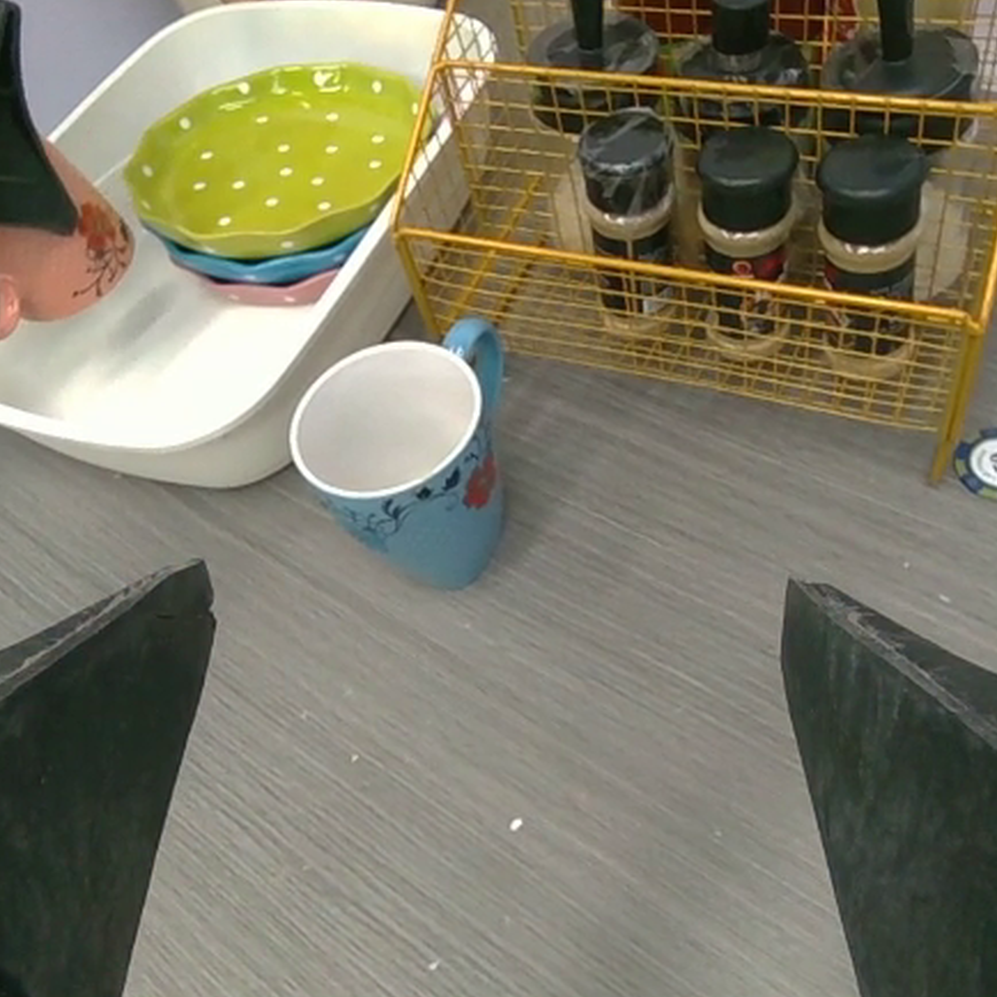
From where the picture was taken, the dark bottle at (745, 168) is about 0.396 m away.
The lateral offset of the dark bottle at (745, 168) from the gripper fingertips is 0.096 m to the right.
